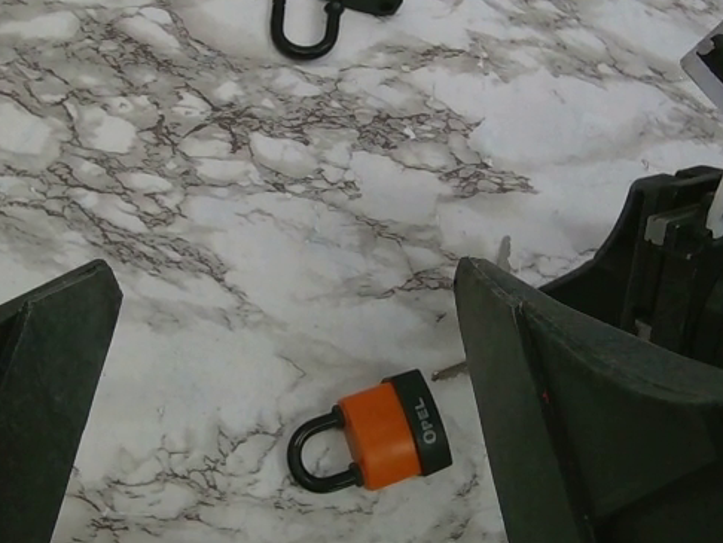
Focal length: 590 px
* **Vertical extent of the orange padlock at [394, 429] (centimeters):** 2.5
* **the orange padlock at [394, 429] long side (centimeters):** 7.2
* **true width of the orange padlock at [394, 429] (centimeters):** 4.2
